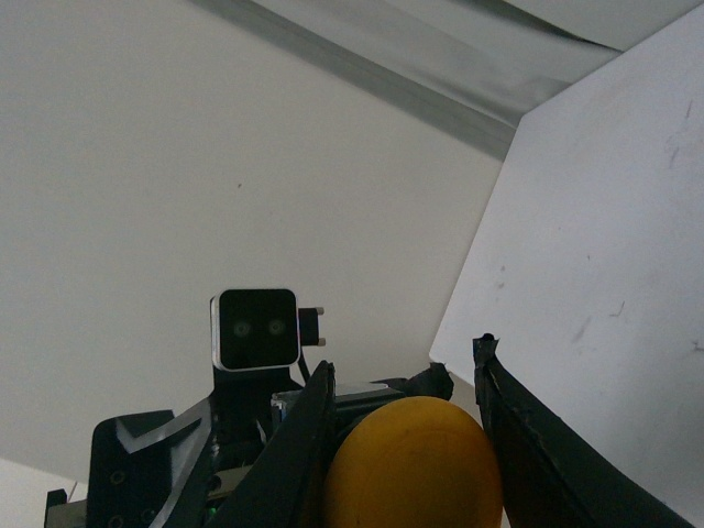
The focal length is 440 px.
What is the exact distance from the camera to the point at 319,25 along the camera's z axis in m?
0.73

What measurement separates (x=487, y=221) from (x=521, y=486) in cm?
75.9

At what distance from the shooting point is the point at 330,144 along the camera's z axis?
2.555 ft

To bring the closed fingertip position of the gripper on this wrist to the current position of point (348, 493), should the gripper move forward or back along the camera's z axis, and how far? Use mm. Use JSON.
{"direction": "back", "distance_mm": 28}

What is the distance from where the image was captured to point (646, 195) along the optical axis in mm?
439

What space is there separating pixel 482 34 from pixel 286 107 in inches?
13.31

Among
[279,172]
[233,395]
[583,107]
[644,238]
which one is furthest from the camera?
[279,172]

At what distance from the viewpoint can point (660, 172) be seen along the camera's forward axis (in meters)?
0.43

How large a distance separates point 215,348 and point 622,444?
0.34 m

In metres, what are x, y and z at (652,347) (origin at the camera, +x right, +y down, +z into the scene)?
(0.252, 0.065, 0.364)

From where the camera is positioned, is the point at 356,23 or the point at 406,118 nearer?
the point at 356,23

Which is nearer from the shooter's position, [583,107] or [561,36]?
[561,36]

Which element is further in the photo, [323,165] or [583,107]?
[323,165]

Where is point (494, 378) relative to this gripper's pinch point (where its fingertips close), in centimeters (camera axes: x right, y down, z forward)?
(2.1, 0.0, -1.2)

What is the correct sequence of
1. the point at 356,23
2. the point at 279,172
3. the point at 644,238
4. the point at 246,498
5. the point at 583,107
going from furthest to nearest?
1. the point at 279,172
2. the point at 356,23
3. the point at 583,107
4. the point at 644,238
5. the point at 246,498

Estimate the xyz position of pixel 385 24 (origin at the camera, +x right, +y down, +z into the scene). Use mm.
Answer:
(50, -373, 664)

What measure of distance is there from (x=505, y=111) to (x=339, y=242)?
0.40 metres

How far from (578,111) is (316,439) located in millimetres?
696

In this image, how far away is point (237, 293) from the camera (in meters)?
0.22

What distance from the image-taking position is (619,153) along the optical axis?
1.651 ft

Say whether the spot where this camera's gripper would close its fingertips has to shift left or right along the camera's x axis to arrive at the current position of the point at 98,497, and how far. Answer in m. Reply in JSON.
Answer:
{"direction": "left", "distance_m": 0.119}

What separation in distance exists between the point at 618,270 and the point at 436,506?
1.456ft

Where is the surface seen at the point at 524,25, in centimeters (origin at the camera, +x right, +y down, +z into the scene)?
(22.3, -31.7, 56.5)

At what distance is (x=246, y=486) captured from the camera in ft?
0.21

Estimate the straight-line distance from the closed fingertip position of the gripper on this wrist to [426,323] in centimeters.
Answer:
73.7

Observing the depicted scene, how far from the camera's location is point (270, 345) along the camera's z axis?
0.709 ft

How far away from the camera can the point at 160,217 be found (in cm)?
73.9
